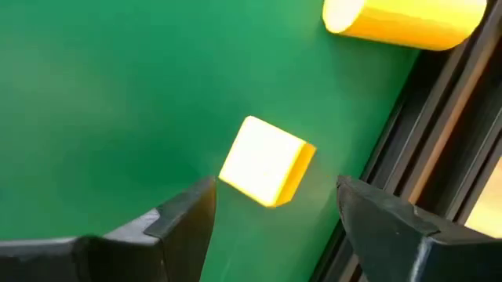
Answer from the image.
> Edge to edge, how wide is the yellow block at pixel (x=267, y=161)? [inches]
I'd put it at 1.4 in.
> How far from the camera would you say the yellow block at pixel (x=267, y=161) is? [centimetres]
Estimated at 11.1 cm.
